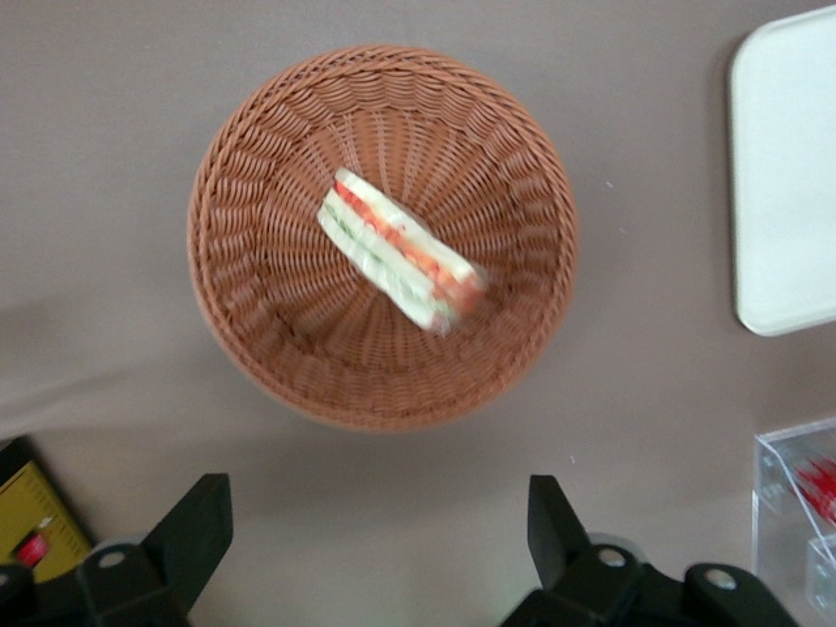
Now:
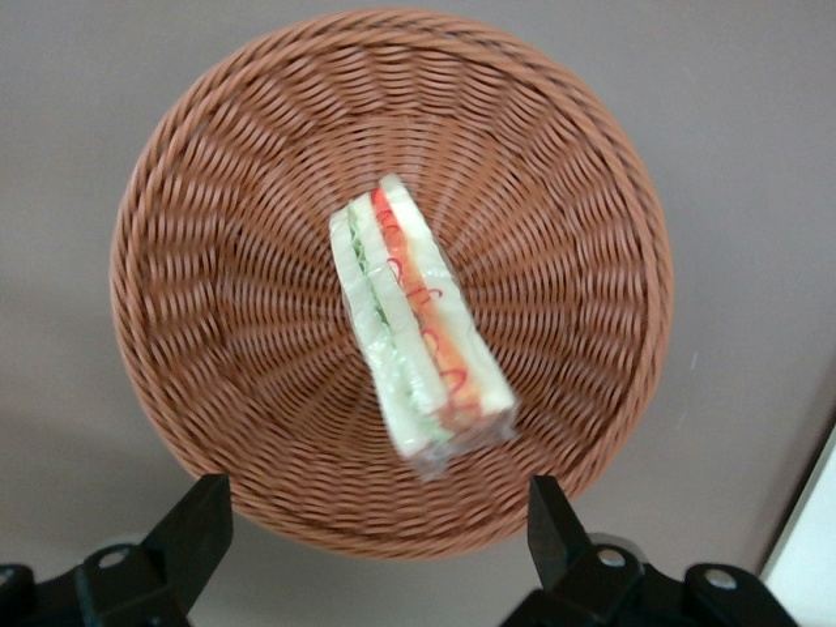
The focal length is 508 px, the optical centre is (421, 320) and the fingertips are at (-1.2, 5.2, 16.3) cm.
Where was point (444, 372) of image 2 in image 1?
[427, 271]
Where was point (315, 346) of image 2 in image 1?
[351, 304]
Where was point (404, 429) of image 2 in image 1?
[418, 312]
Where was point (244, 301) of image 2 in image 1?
[291, 298]
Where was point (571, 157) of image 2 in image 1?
[446, 97]
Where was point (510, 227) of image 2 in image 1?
[433, 162]
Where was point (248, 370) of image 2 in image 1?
[317, 340]
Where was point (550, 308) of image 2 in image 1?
[488, 200]
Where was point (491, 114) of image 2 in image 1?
[382, 95]
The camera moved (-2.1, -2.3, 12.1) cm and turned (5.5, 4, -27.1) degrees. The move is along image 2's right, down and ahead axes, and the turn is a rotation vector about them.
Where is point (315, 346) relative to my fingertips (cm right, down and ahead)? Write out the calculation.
Same point in image 1: (351, 304)
Lens distortion: small
Corrected for the turn = (351, 304) rotated by (-5.5, -4, 27.1) degrees = (320, 312)
Parallax in y = 312 − 346 = -34 px
Pixels from centre = 312 − 320 = -8 px
Depth = (focal length × move down − pixels from centre × move ahead) ÷ parallax = (508 × (-2.3) − (-8) × 12.1) ÷ (-34) = (-1168.4 − (-96.8)) ÷ (-34) = -1071.6 ÷ (-34) = 31.5 cm
Right of the camera = (x − centre x) × depth ÷ focal length = (315 − 421) × 31.5 ÷ 508 = -6.6 cm
Down from the camera = (y − centre y) × depth ÷ focal length = (346 − 320) × 31.5 ÷ 508 = 1.6 cm
Offset = (right, down, depth) − fingertips = (-6.6, 1.6, 31.5) − (-1.2, 5.2, 16.3) = (-5.4, -3.6, 15.2) cm
Between the fingers? no
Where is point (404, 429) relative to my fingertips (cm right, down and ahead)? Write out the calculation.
Same point in image 1: (418, 312)
Lens distortion: small
Corrected for the turn = (418, 312) rotated by (-5.5, -4, 27.1) degrees = (376, 350)
Parallax in y = 350 − 429 = -79 px
Pixels from centre = 350 − 320 = 30 px
Depth = (focal length × move down − pixels from centre × move ahead) ÷ parallax = (508 × (-2.3) − 30 × 12.1) ÷ (-79) = (-1168.4 − 363) ÷ (-79) = -1531.4 ÷ (-79) = 19.4 cm
Right of the camera = (x − centre x) × depth ÷ focal length = (404 − 421) × 19.4 ÷ 508 = -0.6 cm
Down from the camera = (y − centre y) × depth ÷ focal length = (429 − 320) × 19.4 ÷ 508 = 4.2 cm
Offset = (right, down, depth) − fingertips = (-0.6, 4.2, 19.4) − (-1.2, 5.2, 16.3) = (0.6, -1.0, 3.1) cm
Between the fingers? no
